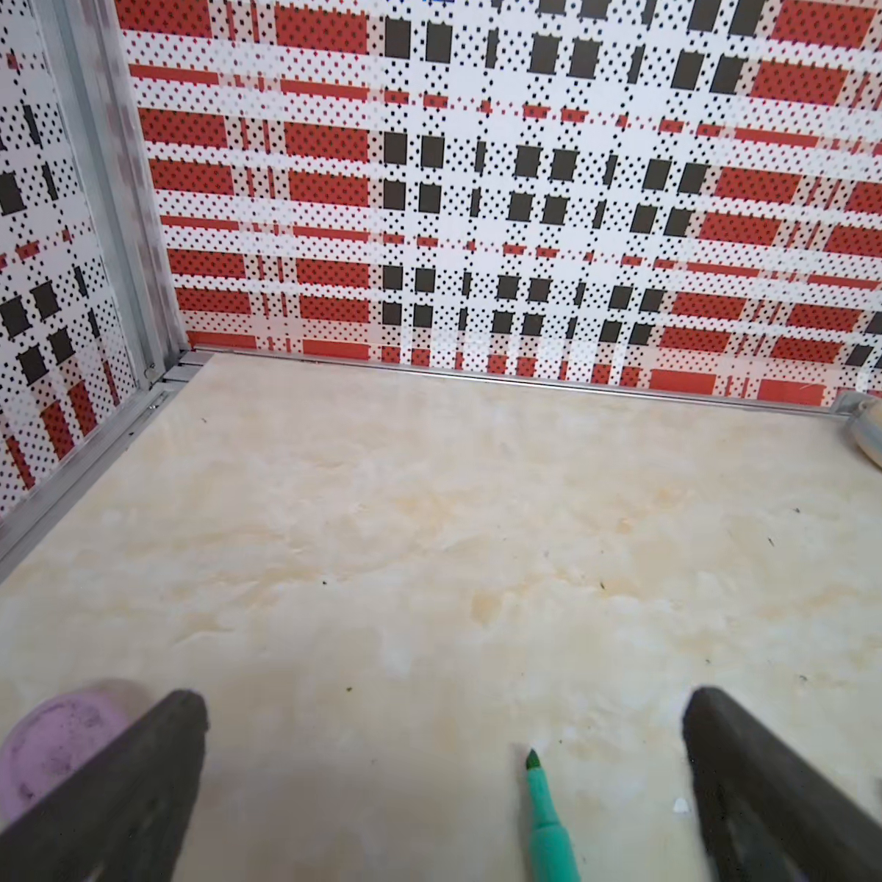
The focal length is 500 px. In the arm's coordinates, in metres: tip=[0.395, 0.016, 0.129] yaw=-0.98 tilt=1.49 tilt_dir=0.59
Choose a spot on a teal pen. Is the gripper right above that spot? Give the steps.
Teal pen: at (558, 852)
Going straight down, the gripper lands: below the image
Offset right in the image ≈ 0.047 m
Offset up in the image ≈ 0.022 m
Image right, in the arm's axes = (cos(yaw), sin(yaw)) = (cos(-0.98), sin(-0.98)) = (0.557, -0.830)
Image up, in the arm's axes = (-sin(yaw), cos(yaw)) = (0.830, 0.557)
Move = offset right × image right + offset up × image up = 0.047 × (0.557, -0.830) + 0.022 × (0.830, 0.557) = (0.044, -0.027) m
Target = tip + move = (0.395, 0.016) + (0.044, -0.027) = (0.439, -0.011) m
Distance to move = √(0.044² + (-0.027)²) = 0.052 m
Lined up (within 0.02 m)? 0.052 ≥ 0.02, so no
